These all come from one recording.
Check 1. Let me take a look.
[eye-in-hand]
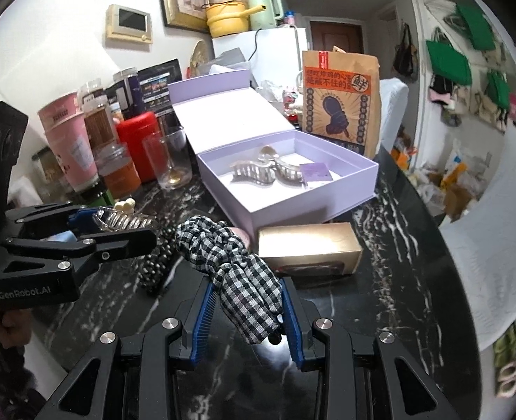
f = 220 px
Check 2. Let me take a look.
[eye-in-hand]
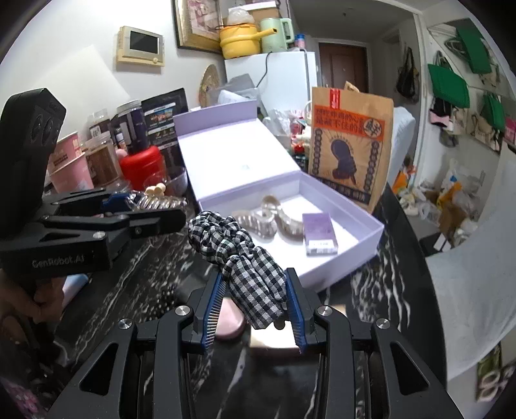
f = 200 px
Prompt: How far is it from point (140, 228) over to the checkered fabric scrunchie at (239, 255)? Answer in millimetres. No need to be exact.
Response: 64 millimetres

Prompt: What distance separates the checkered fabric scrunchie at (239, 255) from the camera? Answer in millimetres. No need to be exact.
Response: 115 millimetres

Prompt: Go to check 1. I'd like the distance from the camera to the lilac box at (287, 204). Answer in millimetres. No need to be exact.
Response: 233 millimetres

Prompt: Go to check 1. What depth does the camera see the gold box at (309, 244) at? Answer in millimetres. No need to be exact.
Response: 198 millimetres

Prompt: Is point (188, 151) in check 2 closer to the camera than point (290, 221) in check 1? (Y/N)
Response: N

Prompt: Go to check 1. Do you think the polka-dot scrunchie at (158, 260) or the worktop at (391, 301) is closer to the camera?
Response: the worktop

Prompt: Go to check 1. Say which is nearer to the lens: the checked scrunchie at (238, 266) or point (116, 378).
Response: point (116, 378)

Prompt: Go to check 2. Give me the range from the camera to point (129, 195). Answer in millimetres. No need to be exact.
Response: 147 millimetres

